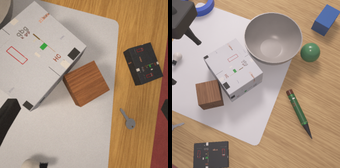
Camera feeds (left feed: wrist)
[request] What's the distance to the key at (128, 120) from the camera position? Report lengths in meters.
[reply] Roughly 0.269 meters.
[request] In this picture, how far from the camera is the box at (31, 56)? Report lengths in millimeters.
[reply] The depth is 176 millimeters.
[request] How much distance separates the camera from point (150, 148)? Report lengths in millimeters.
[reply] Roughly 277 millimeters.
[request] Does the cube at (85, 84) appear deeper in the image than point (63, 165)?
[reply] No.
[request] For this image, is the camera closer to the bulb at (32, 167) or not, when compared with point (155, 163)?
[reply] Yes.
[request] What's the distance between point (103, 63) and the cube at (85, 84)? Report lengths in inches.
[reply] Looks like 3.7 inches.
